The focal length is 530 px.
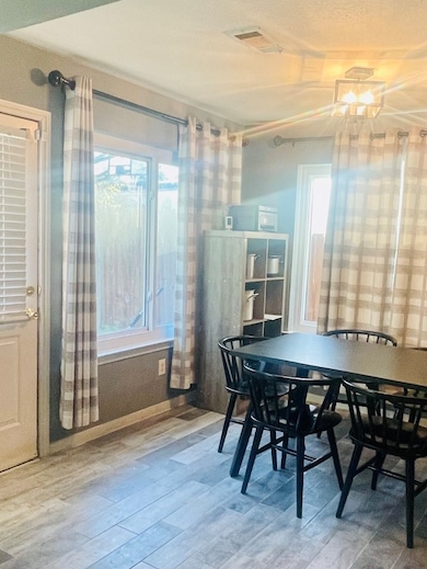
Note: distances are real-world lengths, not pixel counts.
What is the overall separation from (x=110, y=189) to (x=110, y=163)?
0.56 feet

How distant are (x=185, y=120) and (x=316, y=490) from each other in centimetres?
284

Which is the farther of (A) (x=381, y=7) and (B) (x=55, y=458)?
(B) (x=55, y=458)

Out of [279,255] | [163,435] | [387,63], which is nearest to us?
[387,63]

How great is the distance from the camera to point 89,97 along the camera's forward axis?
325cm

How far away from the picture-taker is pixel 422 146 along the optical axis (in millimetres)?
3969

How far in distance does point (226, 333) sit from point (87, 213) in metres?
1.52

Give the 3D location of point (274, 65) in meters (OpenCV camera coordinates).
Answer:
(0.36, -1.27, 3.09)

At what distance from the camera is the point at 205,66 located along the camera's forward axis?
3259mm

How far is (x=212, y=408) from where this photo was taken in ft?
14.2

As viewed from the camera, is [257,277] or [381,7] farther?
[257,277]

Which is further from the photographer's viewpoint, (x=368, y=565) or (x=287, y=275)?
(x=287, y=275)

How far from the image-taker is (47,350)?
3.29m

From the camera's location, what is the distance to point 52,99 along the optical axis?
3207mm

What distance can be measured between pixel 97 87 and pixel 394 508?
10.2ft

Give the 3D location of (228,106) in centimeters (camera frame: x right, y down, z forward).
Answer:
(12, -141, 426)

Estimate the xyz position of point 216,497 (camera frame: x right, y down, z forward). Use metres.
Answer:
(0.02, 1.18, 2.90)

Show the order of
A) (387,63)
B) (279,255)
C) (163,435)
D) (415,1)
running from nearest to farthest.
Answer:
(415,1), (387,63), (163,435), (279,255)

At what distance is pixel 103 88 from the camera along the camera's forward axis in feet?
11.5

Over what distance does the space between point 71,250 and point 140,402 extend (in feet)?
4.66

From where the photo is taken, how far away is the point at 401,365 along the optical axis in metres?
2.89

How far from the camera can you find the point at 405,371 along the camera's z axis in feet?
9.06

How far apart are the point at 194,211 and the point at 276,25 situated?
6.15 feet
